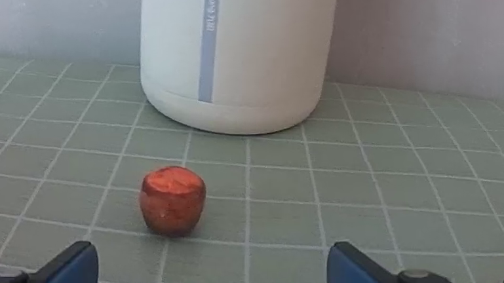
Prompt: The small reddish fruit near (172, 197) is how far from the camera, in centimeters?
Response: About 20.2 cm from the camera.

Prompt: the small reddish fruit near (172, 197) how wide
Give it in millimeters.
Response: Best guess: 28 mm.

